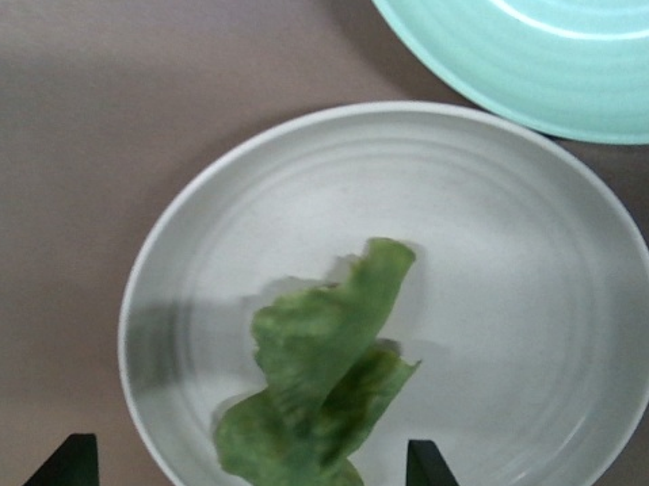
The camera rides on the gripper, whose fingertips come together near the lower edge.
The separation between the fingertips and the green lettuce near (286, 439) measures 1.1 inches.
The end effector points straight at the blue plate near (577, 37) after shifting 4.0 inches right and 5.3 inches up.
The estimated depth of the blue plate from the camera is 6.5 inches.
